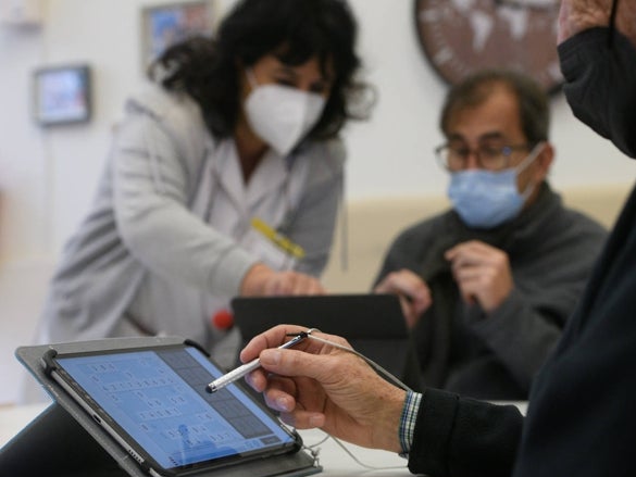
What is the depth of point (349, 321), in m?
1.46
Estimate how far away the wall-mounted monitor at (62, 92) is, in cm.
374.8
